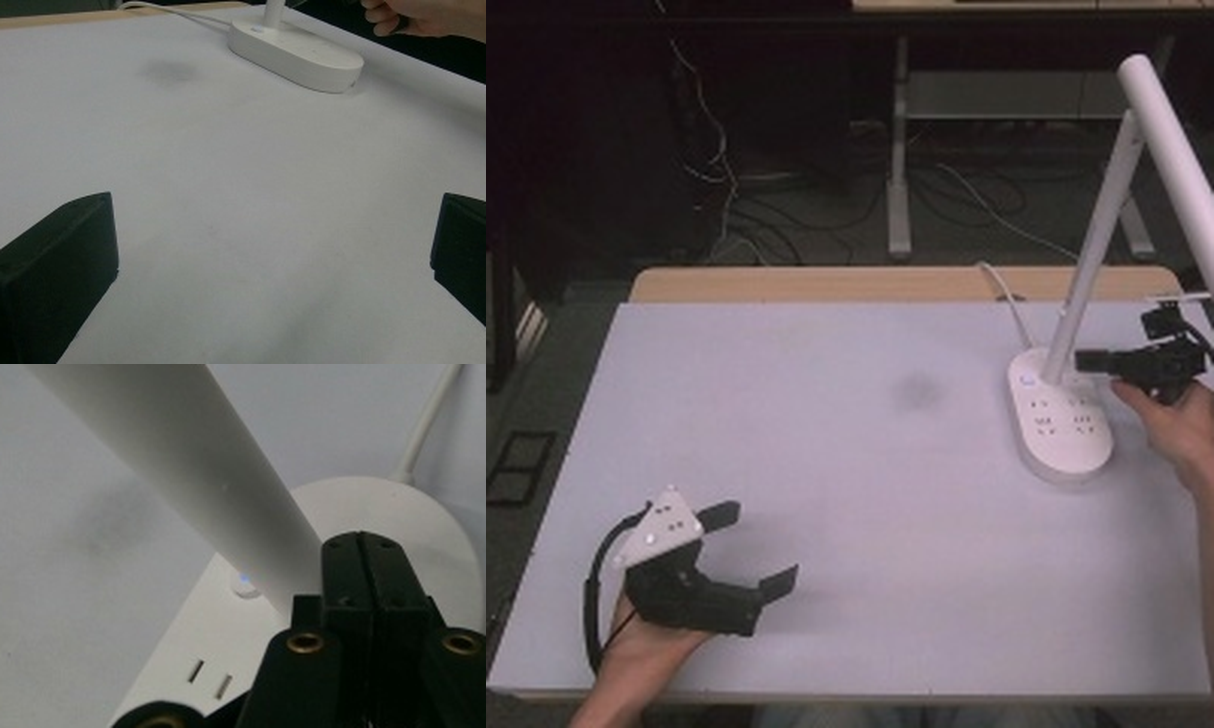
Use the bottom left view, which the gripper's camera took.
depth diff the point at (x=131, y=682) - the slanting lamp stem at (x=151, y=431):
12.5 cm
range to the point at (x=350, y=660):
7.2 cm
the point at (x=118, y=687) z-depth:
20.3 cm
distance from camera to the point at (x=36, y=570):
27.4 cm
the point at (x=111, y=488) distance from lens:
28.1 cm
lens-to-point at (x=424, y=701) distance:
6.9 cm
